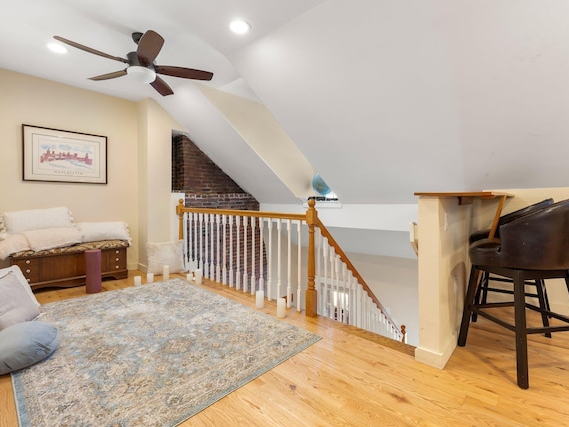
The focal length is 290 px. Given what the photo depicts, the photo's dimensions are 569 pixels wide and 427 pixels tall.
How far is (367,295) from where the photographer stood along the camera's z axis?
3463 millimetres

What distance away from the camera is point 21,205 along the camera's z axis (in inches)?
145

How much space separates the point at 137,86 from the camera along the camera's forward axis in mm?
4011

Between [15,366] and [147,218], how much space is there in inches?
109

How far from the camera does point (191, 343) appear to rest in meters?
2.24

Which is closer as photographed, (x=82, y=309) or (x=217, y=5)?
(x=217, y=5)

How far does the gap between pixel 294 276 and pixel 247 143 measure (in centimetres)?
355

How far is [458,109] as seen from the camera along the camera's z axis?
8.17 feet

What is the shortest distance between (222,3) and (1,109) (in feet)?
10.4

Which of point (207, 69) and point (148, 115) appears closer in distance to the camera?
point (207, 69)

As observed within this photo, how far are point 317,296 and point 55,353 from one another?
2091 millimetres

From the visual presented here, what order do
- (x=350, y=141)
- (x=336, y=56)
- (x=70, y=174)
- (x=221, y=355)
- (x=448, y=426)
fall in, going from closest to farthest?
1. (x=448, y=426)
2. (x=221, y=355)
3. (x=336, y=56)
4. (x=350, y=141)
5. (x=70, y=174)

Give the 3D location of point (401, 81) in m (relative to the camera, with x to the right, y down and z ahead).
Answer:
(1.01, -1.14, 2.52)

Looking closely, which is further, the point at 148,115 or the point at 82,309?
the point at 148,115

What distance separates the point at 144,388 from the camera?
172cm

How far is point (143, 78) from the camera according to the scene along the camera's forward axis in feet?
8.95

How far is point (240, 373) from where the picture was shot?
1.86 meters

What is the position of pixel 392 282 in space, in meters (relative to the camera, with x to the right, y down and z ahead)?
(1.94, 1.23, 5.22)

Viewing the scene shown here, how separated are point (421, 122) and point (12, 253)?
14.6 feet

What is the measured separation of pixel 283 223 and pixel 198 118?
2.71m

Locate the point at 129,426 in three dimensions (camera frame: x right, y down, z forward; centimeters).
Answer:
(-75, 104, 143)

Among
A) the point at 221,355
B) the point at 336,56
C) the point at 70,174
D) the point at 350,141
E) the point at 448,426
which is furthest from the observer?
the point at 70,174

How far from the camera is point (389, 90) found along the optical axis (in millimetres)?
2632
